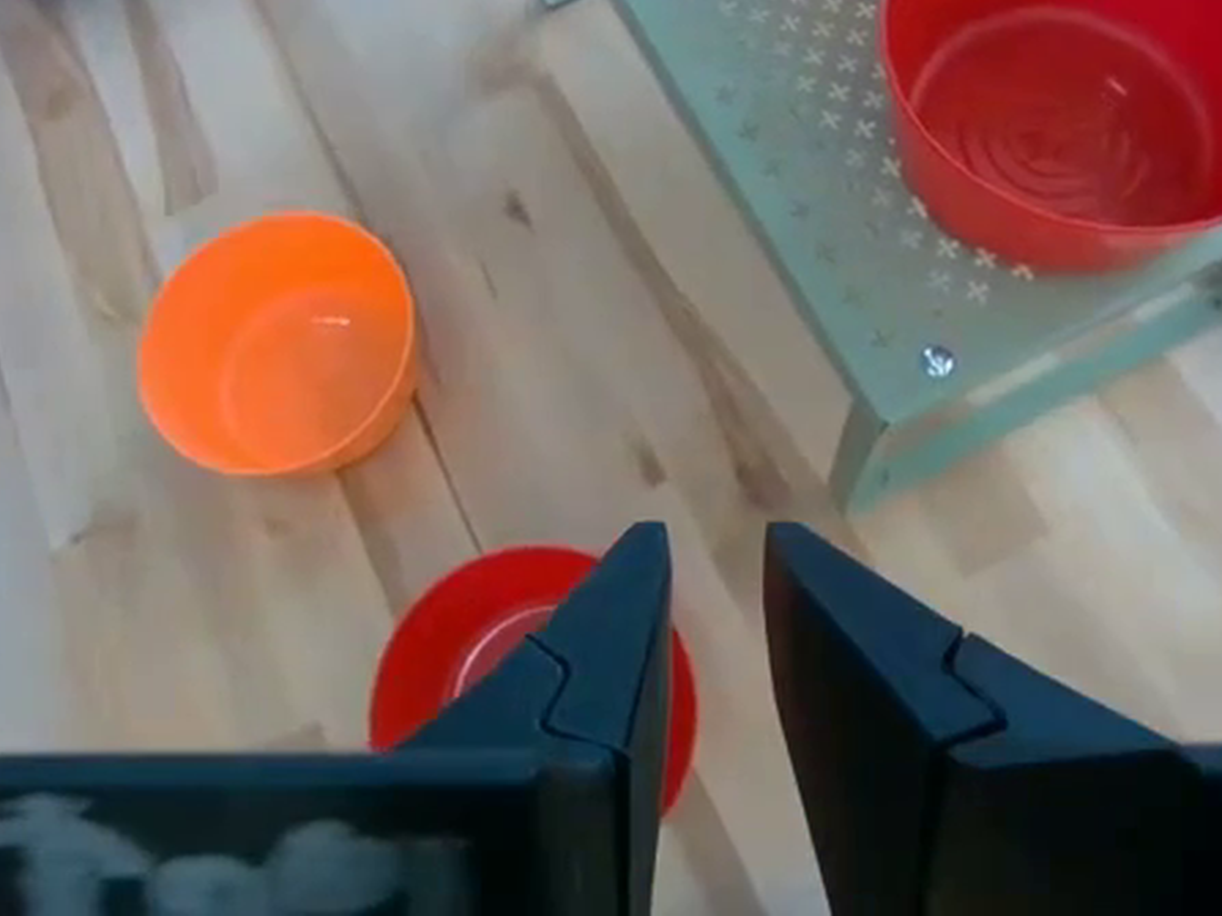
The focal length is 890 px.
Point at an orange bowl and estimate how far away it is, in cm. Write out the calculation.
Pixel: (277, 343)
Opposite edges: (277, 214), (277, 474)
Size in pixels = 474 - 214 = 260 px
True size ≈ 11.6 cm
Depth = focal length · true size / size in pixels = 890 · 11.6 / 260 = 39.7 cm
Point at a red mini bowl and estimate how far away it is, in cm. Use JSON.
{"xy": [1127, 64], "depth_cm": 27.6}
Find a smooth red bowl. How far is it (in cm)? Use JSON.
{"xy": [496, 600], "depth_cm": 35.8}
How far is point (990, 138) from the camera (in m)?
0.272
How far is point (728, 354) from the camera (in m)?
0.407
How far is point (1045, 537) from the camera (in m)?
0.373
